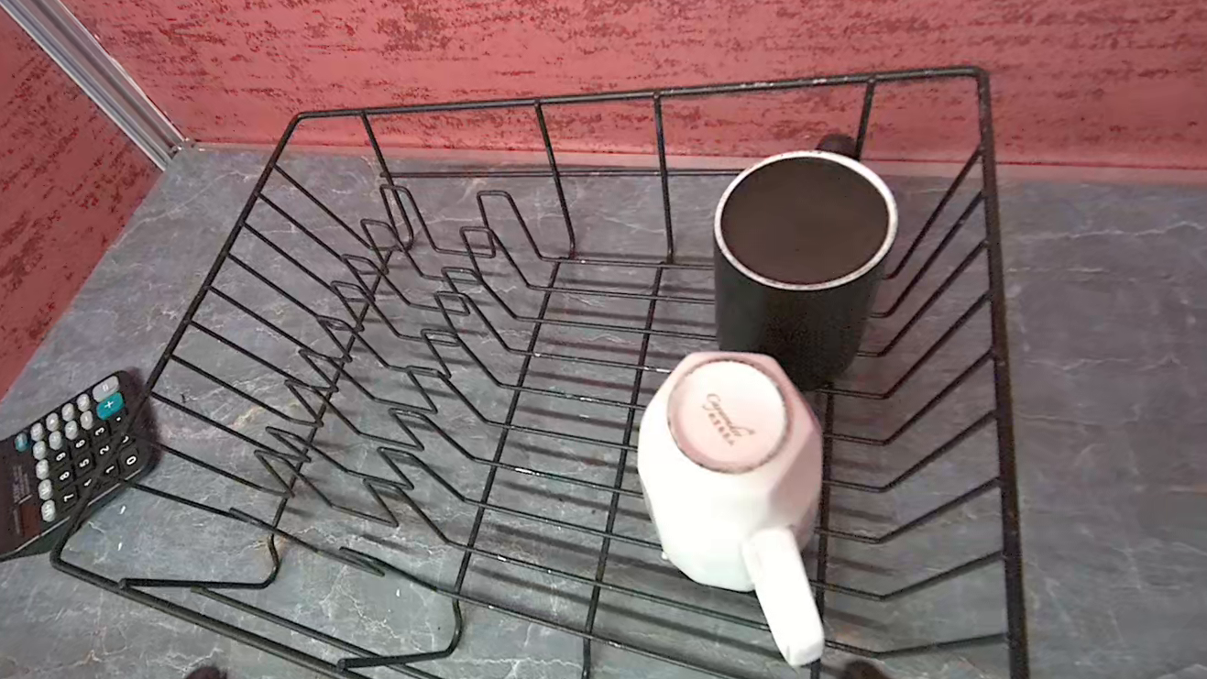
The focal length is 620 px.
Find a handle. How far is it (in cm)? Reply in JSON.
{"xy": [773, 552], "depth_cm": 24.7}
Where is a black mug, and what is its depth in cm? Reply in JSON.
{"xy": [803, 212], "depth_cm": 30.0}
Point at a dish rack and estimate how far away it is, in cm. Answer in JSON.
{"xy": [388, 513], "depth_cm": 41.7}
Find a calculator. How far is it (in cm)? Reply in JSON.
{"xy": [58, 467], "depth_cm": 51.2}
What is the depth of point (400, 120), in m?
0.596
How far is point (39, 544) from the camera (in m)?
0.484
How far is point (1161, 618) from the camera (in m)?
0.280
